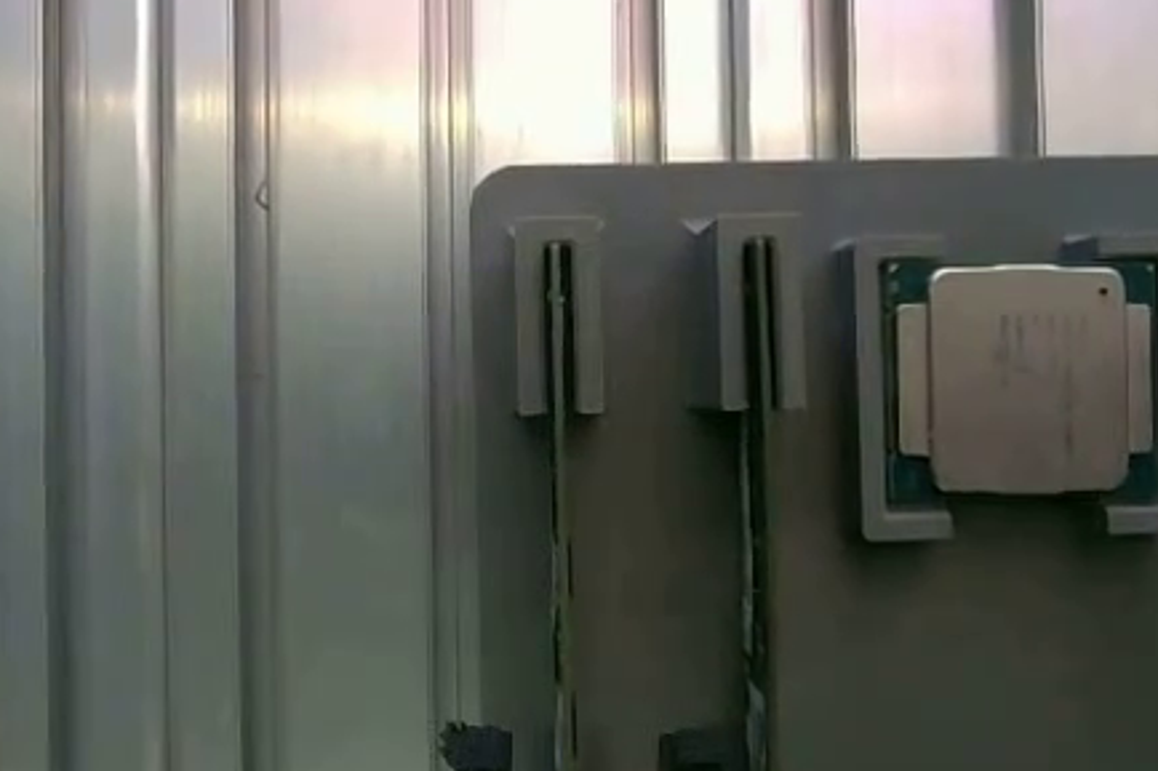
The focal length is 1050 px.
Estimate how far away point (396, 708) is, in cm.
21.5
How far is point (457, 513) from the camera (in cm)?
21.6
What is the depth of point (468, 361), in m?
0.217
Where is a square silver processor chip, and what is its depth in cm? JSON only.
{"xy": [1031, 417], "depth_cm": 19.7}
